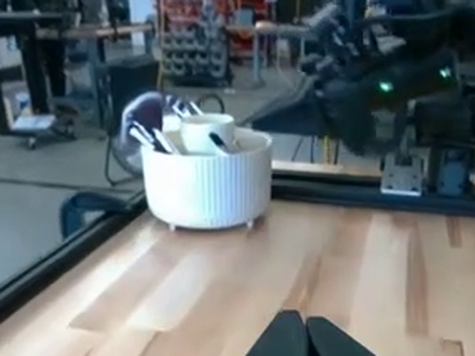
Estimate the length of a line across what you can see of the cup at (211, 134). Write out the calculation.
Actual size ≈ 5.6 cm
Edges: (181, 134), (233, 134)
Size in pixels = 233 - 181 = 52 px
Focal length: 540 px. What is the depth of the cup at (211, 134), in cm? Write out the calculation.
Distance from the camera = focal length * actual size / size in pixels = 540 * 5.6 / 52 = 58.2 cm
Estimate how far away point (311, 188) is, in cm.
70.0
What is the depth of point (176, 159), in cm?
56.3
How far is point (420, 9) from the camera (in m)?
0.49
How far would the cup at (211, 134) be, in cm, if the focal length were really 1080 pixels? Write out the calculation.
Distance from the camera = focal length * actual size / size in pixels = 1080 * 5.6 / 52 = 116.3 cm
